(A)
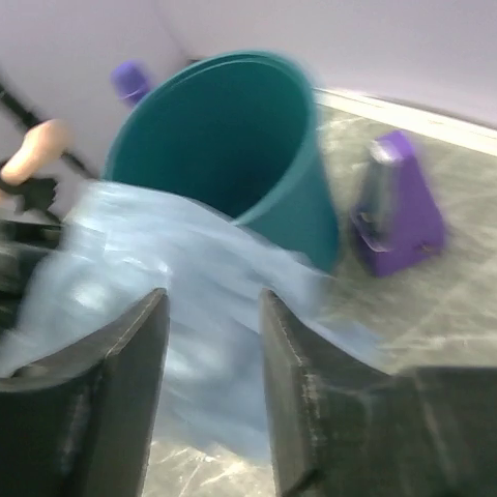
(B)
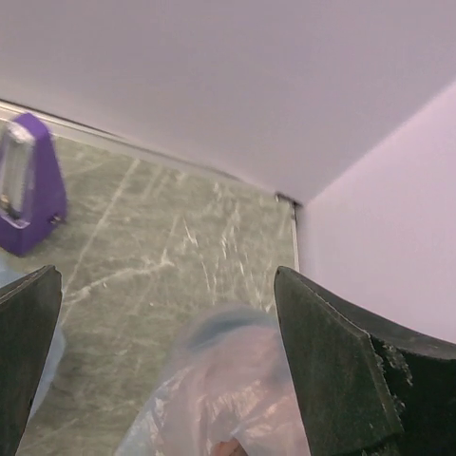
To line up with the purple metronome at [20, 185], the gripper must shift left.
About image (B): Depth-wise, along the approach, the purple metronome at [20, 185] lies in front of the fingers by 24.9cm.
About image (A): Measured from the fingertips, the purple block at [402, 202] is 36.4cm away.
